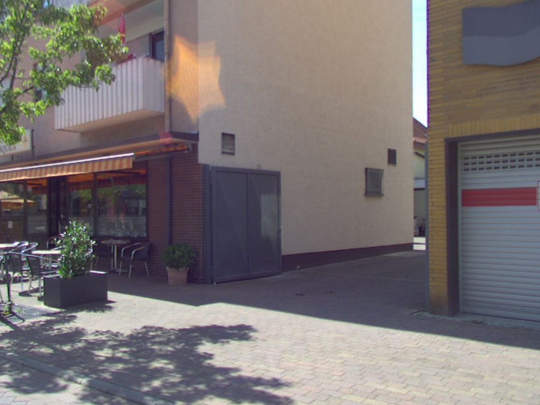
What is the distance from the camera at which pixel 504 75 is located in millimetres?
7553

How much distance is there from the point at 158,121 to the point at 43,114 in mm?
3973

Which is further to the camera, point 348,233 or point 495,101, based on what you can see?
point 348,233

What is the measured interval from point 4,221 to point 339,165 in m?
11.2

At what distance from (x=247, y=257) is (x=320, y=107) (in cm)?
494

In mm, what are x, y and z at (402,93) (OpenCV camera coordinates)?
(4313, -3502, 18710)

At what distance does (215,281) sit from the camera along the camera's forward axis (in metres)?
11.4

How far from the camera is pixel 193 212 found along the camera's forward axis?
37.2ft

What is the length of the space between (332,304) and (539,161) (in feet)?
11.7

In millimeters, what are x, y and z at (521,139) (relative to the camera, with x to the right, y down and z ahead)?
(3305, -812, 7728)

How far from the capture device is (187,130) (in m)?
11.5

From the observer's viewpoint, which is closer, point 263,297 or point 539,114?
point 539,114

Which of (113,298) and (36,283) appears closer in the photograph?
(113,298)

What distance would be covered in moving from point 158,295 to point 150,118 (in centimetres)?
438

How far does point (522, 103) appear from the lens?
7462mm

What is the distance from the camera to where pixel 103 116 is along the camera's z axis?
1229 cm

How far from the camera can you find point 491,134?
7674 millimetres

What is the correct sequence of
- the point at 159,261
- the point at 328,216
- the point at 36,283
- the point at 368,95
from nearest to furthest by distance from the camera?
the point at 36,283 < the point at 159,261 < the point at 328,216 < the point at 368,95

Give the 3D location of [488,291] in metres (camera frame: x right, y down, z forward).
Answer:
(3.00, 1.21, 7.97)

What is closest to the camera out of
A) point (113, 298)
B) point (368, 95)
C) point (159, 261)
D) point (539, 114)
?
point (539, 114)

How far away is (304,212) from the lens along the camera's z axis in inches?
561

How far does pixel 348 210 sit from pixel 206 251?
587 cm

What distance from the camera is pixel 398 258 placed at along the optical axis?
16.7m
